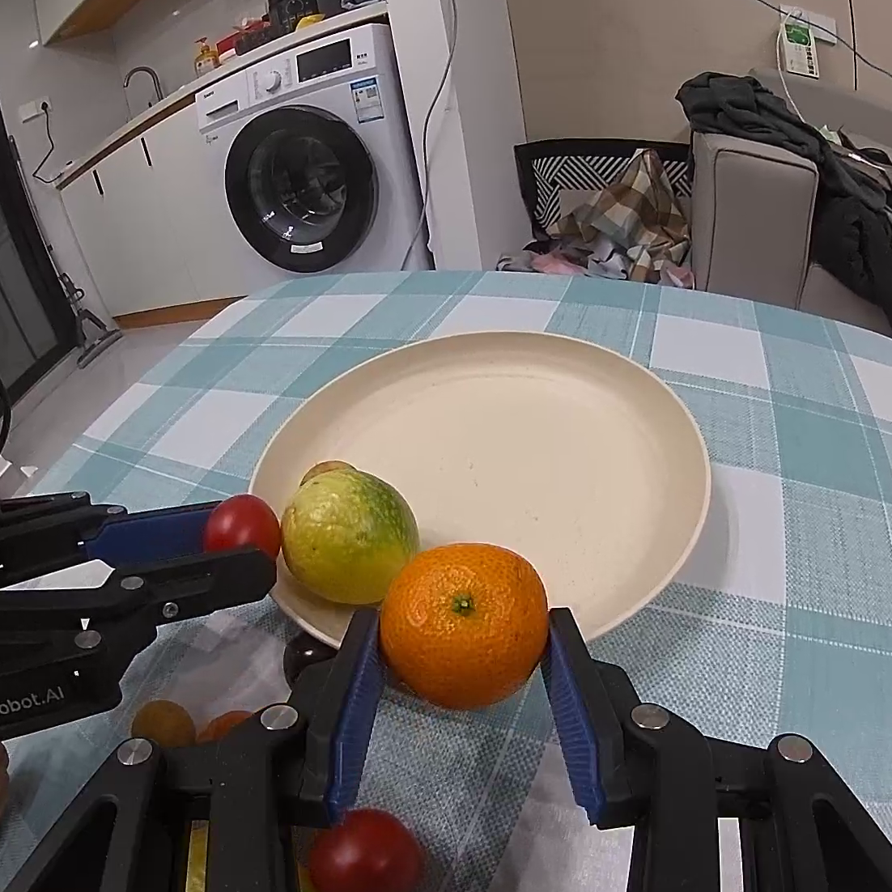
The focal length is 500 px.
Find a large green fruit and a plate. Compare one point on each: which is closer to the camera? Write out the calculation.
Large green fruit: pixel (350, 536), depth ≈ 15.8 cm
Plate: pixel (549, 448), depth ≈ 24.3 cm
Comparison: 15.8 < 24.3
Closer: large green fruit
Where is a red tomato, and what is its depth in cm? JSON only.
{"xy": [368, 861], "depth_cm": 10.8}
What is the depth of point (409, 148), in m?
1.02
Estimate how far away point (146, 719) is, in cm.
14.6
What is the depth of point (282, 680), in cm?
18.1
